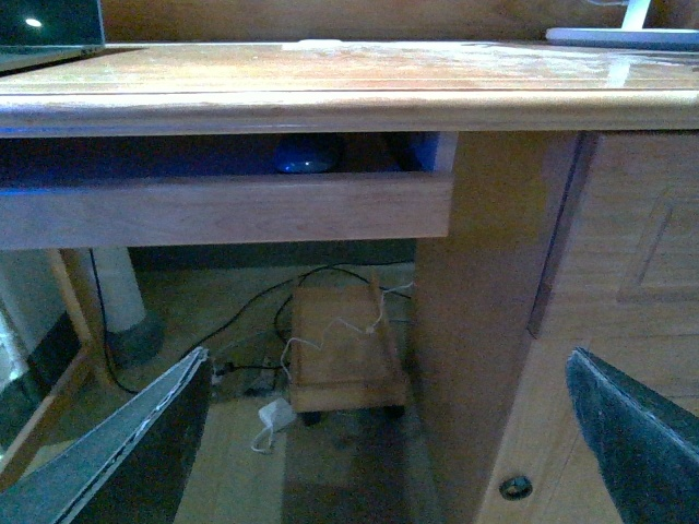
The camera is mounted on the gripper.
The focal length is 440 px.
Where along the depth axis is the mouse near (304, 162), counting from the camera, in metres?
0.319
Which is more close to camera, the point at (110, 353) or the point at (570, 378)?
point at (570, 378)
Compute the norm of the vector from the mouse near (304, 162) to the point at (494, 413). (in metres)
0.410
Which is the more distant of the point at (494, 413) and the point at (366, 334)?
point at (366, 334)
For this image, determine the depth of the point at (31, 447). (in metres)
0.980
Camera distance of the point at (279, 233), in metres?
0.325
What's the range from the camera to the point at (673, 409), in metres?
0.078
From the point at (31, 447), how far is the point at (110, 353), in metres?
0.308
